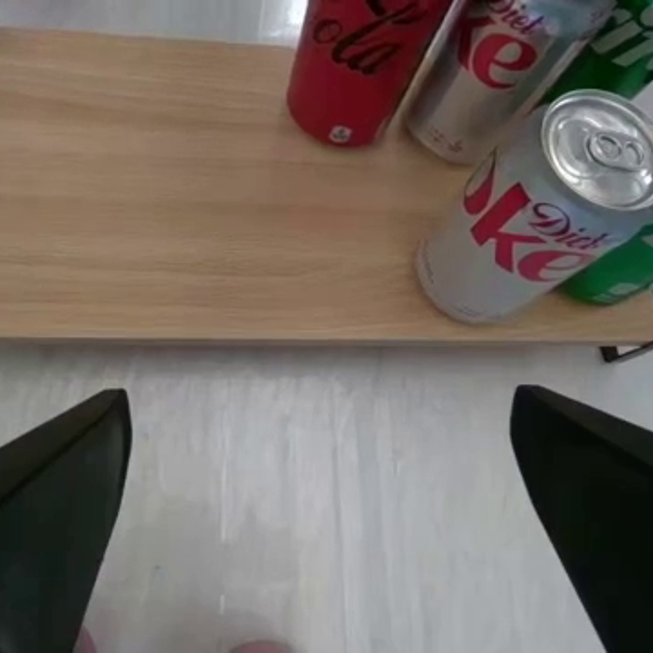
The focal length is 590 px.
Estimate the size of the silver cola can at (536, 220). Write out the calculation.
Physical span ≈ 12.3 cm
Edges: (445, 312), (642, 114)
Apparent span = √((642 - 445)² + (312 - 114)²) = 279 px
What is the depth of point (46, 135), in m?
0.325
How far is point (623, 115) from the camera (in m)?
0.227
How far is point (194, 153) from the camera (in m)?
0.333
